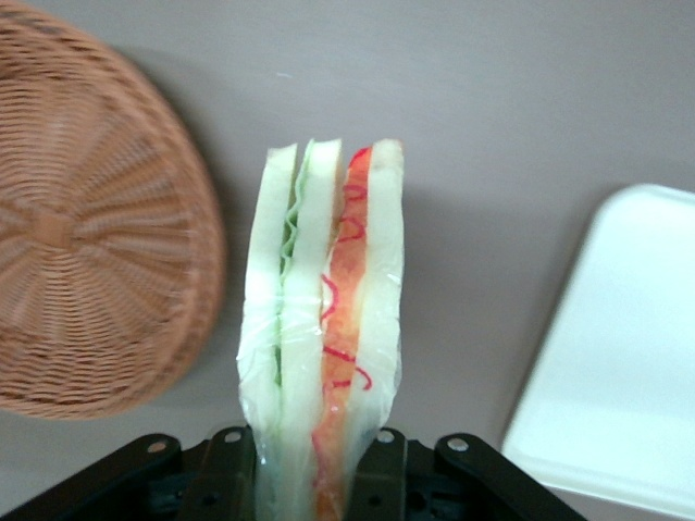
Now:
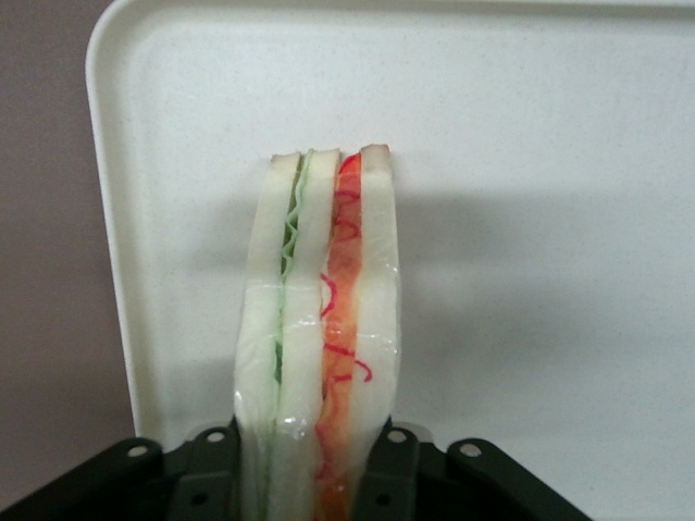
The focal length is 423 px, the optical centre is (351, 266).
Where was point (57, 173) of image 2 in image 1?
[540, 249]
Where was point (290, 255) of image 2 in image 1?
moved
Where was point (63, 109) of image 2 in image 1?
[560, 219]
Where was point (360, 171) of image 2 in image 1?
moved
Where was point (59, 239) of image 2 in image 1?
[523, 281]
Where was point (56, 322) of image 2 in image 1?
[498, 323]
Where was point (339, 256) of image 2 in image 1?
moved
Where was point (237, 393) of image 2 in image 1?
moved
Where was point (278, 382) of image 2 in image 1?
moved
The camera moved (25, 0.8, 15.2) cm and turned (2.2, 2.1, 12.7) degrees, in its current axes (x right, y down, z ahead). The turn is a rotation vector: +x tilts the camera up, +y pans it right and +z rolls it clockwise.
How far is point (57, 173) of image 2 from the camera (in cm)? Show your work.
In image 1: (540, 249)
Lens distortion: small
With the camera's turn undone = (540, 249) rotated by (-2.2, -2.1, -12.7) degrees = (515, 227)
Disparity in x = 515 − 57 = 458 px
Pixels from centre = 515 − 351 = 164 px
Depth = (focal length × move right − pixels from centre × move ahead) ÷ disparity = (423 × 25 − 164 × 15.2) ÷ 458 = (10575 − 2492.8) ÷ 458 = 8082.2 ÷ 458 = 17.6 cm
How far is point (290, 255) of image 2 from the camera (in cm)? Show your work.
In image 1: it moved, so can't triangulate
Estimated depth ≈ 13.7 cm
